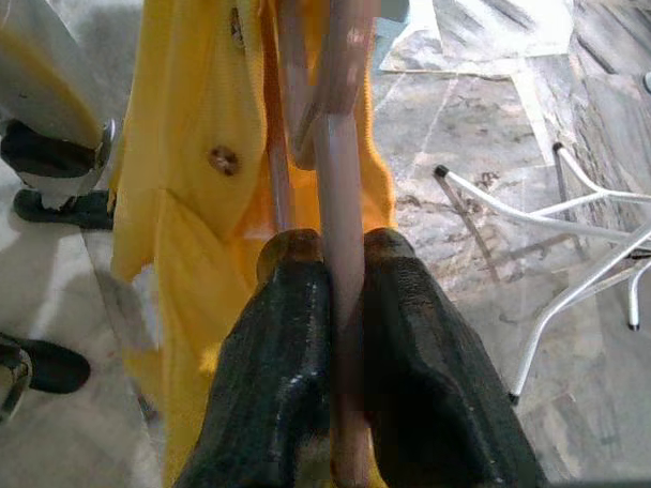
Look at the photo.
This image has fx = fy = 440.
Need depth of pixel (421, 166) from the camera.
Approx. 41.4 inches

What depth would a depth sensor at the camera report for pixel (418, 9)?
Approx. 45.7 inches

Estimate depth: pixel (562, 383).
Approx. 42.3 inches

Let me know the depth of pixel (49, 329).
Approx. 26.8 inches

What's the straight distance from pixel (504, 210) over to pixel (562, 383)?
Approx. 18.4 inches

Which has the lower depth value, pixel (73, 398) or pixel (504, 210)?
Pixel (73, 398)

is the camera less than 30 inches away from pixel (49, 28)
Yep

